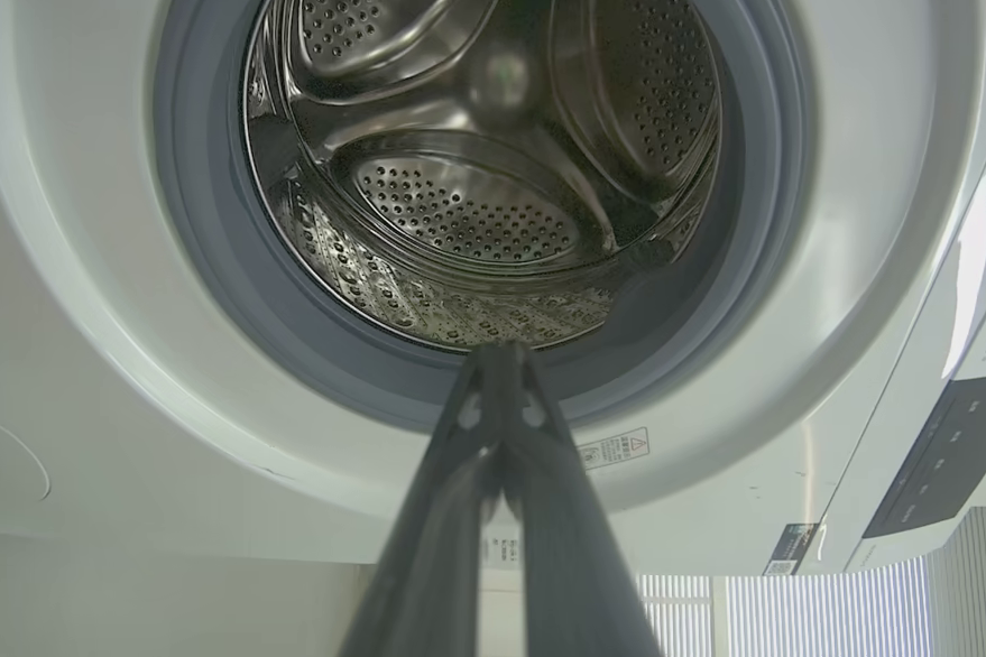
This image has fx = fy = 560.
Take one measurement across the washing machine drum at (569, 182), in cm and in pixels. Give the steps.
Actual size: about 34.3 cm
Endpoints: (162, 182), (801, 182)
Size in pixels = 801 - 162 = 639 px
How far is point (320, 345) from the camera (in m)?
0.369
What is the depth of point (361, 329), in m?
0.416
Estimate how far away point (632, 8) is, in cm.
56.1
